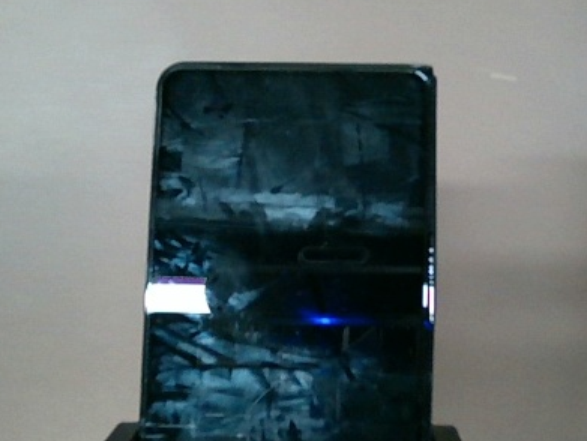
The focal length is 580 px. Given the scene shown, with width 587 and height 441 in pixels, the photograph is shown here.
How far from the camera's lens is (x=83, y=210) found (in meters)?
0.354

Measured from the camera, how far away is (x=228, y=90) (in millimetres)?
158

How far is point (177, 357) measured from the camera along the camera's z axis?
151mm

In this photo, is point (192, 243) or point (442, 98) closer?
point (192, 243)

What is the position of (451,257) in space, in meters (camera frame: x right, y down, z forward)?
(0.099, 0.023, 0.358)

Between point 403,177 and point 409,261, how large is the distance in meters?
0.022

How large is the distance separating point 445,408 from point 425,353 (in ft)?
0.807

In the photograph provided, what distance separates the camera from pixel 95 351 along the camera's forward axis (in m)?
0.361

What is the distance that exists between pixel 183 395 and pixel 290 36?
251mm

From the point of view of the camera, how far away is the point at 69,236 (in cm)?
35.5

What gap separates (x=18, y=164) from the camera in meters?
0.351

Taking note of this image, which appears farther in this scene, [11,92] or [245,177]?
[11,92]

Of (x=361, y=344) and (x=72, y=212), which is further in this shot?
(x=72, y=212)

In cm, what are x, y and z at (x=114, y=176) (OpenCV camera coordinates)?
(-10.5, -2.6, 35.2)

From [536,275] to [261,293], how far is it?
0.264m

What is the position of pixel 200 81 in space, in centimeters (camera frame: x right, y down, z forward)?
(-2.5, -3.7, 15.9)

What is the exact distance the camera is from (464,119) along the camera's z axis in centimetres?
35.1

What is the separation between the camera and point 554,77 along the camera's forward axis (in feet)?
1.145

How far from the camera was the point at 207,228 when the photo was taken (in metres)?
0.154

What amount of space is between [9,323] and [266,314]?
10.56 inches

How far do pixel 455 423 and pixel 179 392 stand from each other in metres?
0.269
